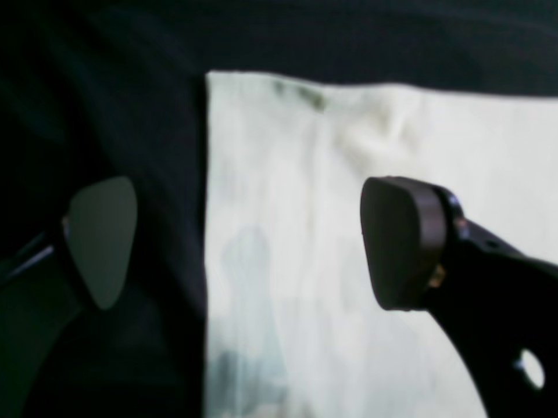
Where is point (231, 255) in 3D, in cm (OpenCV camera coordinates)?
(-2.9, 2.8, 18.7)

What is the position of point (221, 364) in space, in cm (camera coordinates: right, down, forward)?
(-3.4, 9.0, 17.8)

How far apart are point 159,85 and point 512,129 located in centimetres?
23.9

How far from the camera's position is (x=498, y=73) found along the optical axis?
231 mm

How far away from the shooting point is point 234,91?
0.200m

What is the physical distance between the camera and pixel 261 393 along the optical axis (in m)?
0.179

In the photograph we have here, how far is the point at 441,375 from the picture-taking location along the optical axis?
203 mm

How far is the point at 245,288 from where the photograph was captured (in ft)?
0.606

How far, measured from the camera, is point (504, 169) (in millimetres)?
226

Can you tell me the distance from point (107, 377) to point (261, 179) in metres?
0.144

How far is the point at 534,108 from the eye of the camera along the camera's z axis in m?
0.233

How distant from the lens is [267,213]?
0.637 feet

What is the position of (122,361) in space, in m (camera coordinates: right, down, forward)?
(-0.088, 0.086, 0.170)

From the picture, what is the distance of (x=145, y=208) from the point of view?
0.181 m

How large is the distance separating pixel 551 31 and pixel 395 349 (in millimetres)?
254

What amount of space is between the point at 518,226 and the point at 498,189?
0.090ft

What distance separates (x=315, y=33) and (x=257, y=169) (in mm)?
101

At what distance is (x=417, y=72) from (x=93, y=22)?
0.697ft
